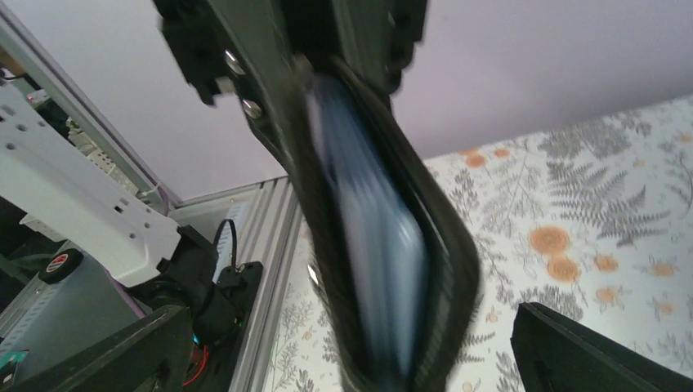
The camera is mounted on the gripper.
Question: In terms of distance to the camera, which is greater: the spot at pixel (659, 38) or the spot at pixel (177, 106)?
Answer: The spot at pixel (177, 106)

Question: Which lies at a shorter distance from the camera: the spot at pixel (368, 338) or the spot at pixel (224, 116)?
Answer: The spot at pixel (368, 338)

Question: Depth-wise, how much farther is the spot at pixel (91, 316) than the spot at pixel (526, 46)? In millimetres, please. Roughly is fine.
Answer: About 81 mm

Question: how about the spot at pixel (187, 109), is it farther than 400 mm from the camera
Answer: Yes

Question: Judging from the image, how far is the spot at pixel (187, 109) from the spot at pixel (177, 106)? In millimetres, please. Roughly is fine.
Answer: About 17 mm

Question: Find the distance between the spot at pixel (224, 116) and the spot at pixel (659, 38). In millimetres, please. Roughly is fine.
Answer: About 650 mm

Question: Quick check: how far is the spot at pixel (368, 338) from the spot at pixel (526, 46)? In millimetres, please. Roughly is fine.
Answer: About 545 mm

